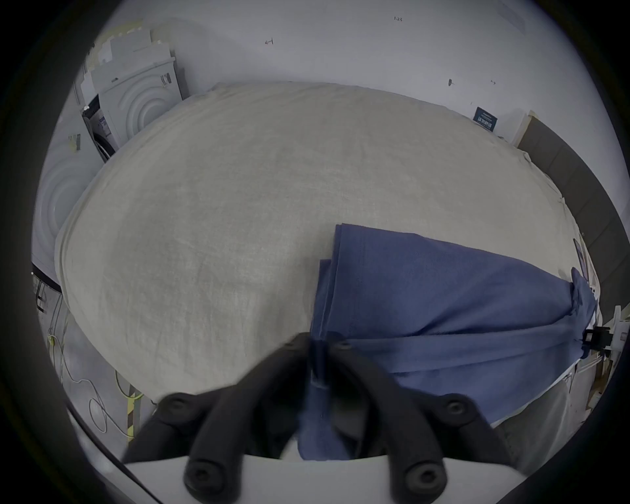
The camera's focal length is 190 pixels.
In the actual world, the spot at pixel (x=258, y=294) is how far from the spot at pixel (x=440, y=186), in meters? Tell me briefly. I'd say 0.275 m.
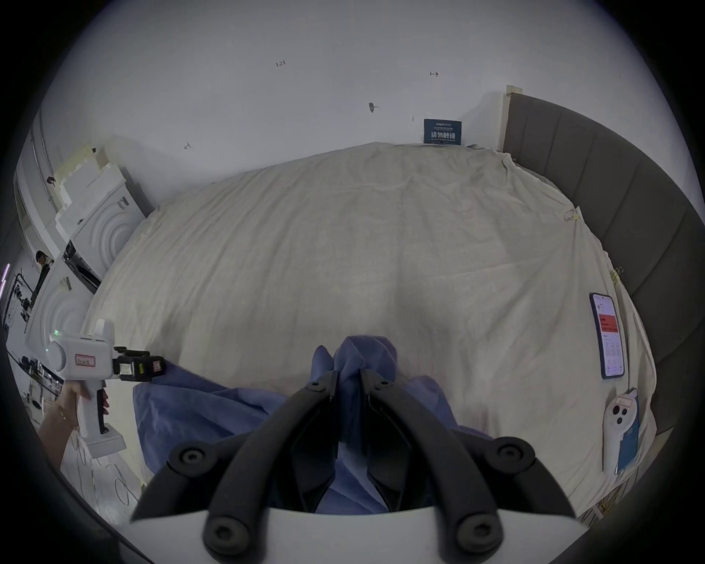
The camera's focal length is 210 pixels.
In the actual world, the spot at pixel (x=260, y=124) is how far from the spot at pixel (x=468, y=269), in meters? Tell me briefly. I'd say 1.010 m.
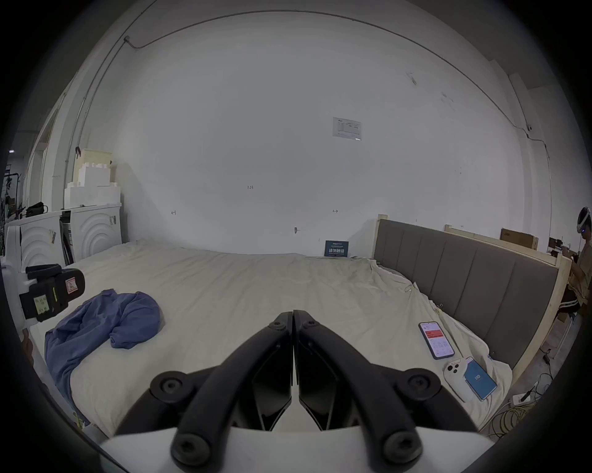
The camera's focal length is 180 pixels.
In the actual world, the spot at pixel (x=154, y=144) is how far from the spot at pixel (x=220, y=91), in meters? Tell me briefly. I'd say 0.719 m.
